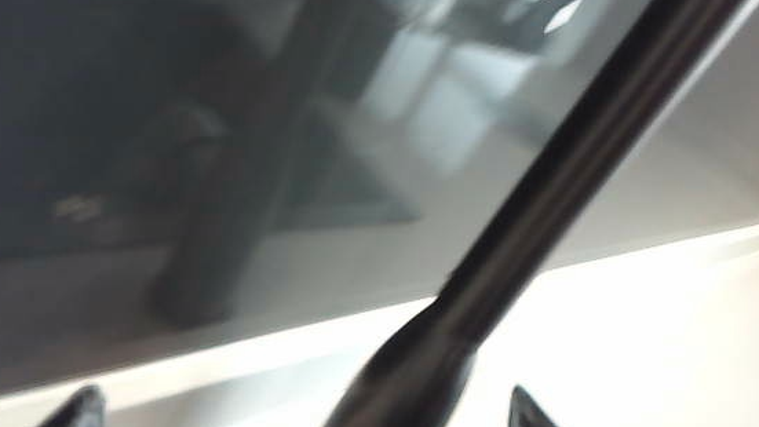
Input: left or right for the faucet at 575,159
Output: right
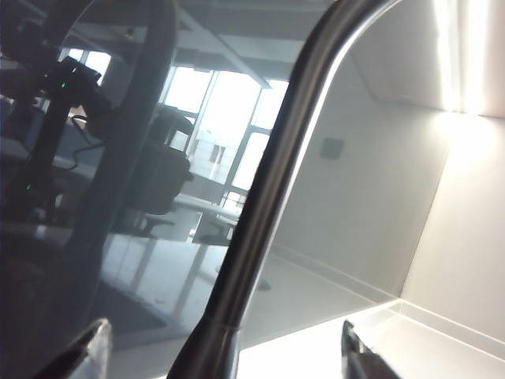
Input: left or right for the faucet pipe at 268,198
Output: right
